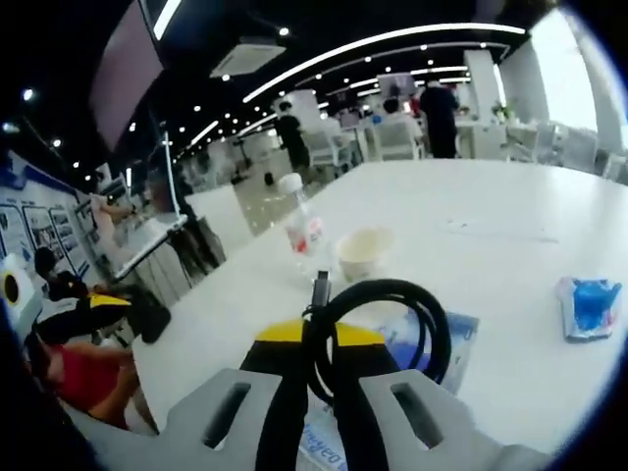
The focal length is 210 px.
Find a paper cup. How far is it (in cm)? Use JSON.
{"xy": [360, 250], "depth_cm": 27.3}
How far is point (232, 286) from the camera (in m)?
0.398
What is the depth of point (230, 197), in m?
1.888
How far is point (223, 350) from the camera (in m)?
0.252
